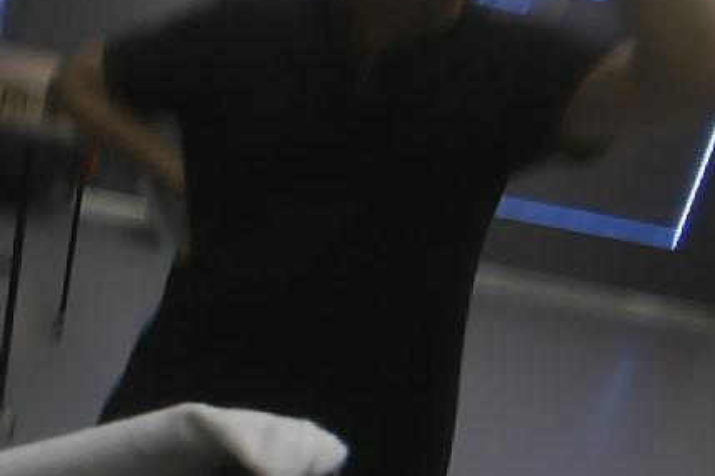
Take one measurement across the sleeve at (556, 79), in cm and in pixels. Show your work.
True size: about 10.0 cm
Opposite edges: (554, 155), (558, 32)
Size in pixels = sqrt((558 - 554)^2 + (155 - 32)^2) = 123 px
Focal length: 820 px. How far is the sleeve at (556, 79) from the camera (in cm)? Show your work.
Depth = focal length * true size / size in pixels = 820 * 10.0 / 123 = 66.7 cm
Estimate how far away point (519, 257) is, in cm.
485.7
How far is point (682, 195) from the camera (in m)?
4.711
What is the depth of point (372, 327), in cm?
75.4
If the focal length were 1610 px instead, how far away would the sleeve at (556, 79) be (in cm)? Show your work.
Depth = focal length * true size / size in pixels = 1610 * 10.0 / 123 = 130.9 cm
